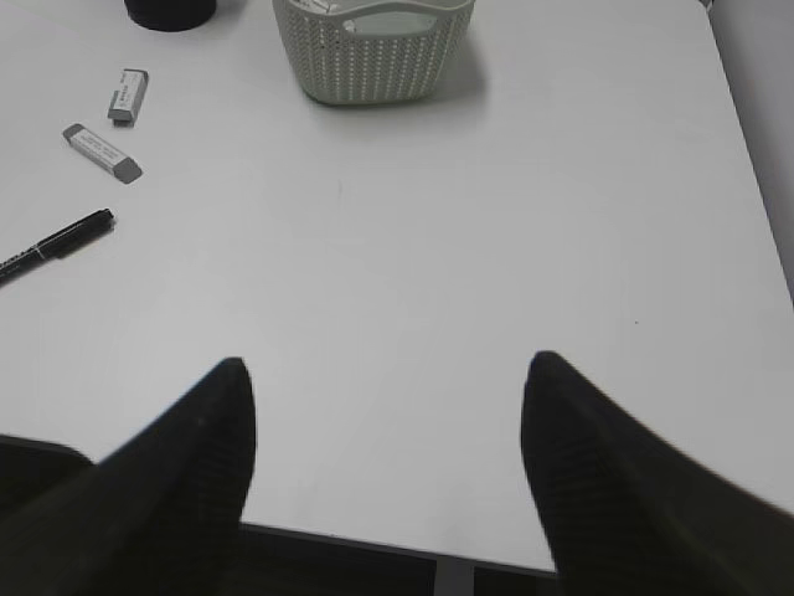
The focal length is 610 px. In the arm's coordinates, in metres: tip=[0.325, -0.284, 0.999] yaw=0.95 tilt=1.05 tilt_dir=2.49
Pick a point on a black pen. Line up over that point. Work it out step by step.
Black pen: pixel (92, 226)
Spot straight below the gripper: (364, 590)
Error right in the image ≈ -0.178 m
Error up in the image ≈ 0.211 m
Image right, in the arm's axes = (cos(yaw), sin(yaw)) = (cos(0.95), sin(0.95)) = (0.582, 0.813)
Image up, in the arm's axes = (-sin(yaw), cos(yaw)) = (-0.813, 0.582)
Move = error right * image right + error up * image up = -0.178 * (0.582, 0.813) + 0.211 * (-0.813, 0.582) = (-0.275, -0.022) m
Target = tip + move = (0.325, -0.284) + (-0.275, -0.022) = (0.050, -0.306) m
Length of the move = sqrt((-0.275)^2 + (-0.022)^2) = 0.276 m
Lined up to begin with (within 0.02 m)? 0.276 >= 0.02, so no
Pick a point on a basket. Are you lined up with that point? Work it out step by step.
Basket: pixel (356, 52)
Spot straight below the gripper: (364, 590)
Error right in the image ≈ -0.011 m
Error up in the image ≈ 0.338 m
Image right, in the arm's axes = (cos(yaw), sin(yaw)) = (cos(0.95), sin(0.95)) = (0.582, 0.813)
Image up, in the arm's axes = (-sin(yaw), cos(yaw)) = (-0.813, 0.582)
Move = error right * image right + error up * image up = -0.011 * (0.582, 0.813) + 0.338 * (-0.813, 0.582) = (-0.281, 0.188) m
Target = tip + move = (0.325, -0.284) + (-0.281, 0.188) = (0.044, -0.096) m
Length of the move = sqrt((-0.281)^2 + 0.188^2) = 0.338 m
Lined up (within 0.02 m)? 0.338 >= 0.02, so no
